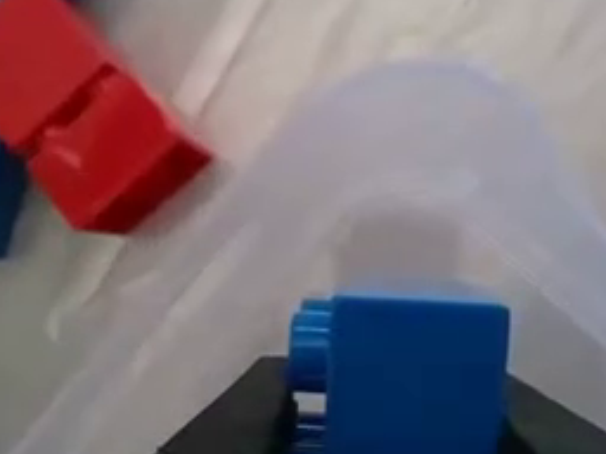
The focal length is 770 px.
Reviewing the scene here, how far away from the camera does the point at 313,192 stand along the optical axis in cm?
18.8

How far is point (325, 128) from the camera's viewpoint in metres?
0.189

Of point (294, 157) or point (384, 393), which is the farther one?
point (294, 157)

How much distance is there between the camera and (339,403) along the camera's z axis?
80mm

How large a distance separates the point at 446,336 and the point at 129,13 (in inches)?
5.70

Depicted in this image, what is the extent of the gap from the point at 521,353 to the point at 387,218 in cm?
4.5

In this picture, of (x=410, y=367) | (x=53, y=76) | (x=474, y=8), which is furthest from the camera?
(x=474, y=8)

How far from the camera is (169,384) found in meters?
0.189

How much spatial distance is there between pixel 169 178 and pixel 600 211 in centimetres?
10.1

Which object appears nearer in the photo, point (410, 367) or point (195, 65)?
point (410, 367)

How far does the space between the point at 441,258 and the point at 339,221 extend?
0.026 m

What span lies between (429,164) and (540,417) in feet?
0.358

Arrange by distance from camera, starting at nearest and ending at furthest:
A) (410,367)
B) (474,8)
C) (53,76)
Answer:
(410,367) < (53,76) < (474,8)

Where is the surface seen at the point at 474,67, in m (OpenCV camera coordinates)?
(0.041, -0.038, 0.186)

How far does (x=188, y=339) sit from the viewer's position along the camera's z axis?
0.621 feet

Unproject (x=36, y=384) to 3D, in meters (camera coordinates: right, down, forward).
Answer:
(-0.069, 0.041, 0.195)

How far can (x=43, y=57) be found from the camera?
0.167 meters

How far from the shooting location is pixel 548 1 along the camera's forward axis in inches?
7.29

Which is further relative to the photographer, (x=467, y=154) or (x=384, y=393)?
(x=467, y=154)

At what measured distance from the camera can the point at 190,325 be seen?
18.9 cm

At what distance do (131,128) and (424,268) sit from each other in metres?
0.076

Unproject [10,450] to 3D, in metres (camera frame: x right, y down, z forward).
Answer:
(-0.077, 0.059, 0.195)

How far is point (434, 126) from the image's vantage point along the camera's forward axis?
0.186 m
